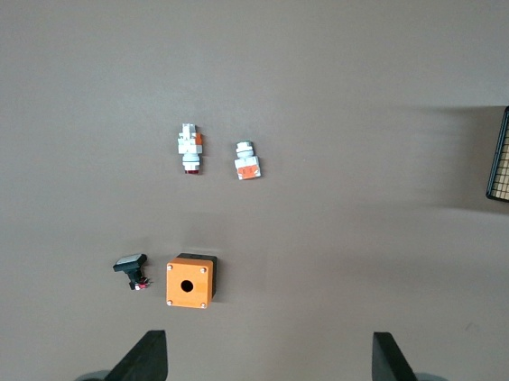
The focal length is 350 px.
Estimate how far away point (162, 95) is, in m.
0.601
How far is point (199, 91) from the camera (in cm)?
59.7
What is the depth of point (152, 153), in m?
0.619
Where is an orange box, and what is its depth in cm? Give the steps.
Pixel: (191, 272)
Opposite edges: (167, 279), (214, 282)
Size in pixels = √((214 − 167)² + (282 − 279)²) = 47 px
Physical size ≈ 7.9 cm
Depth = focal length × physical size / size in pixels = 350 × 7.9 / 47 = 58.8 cm
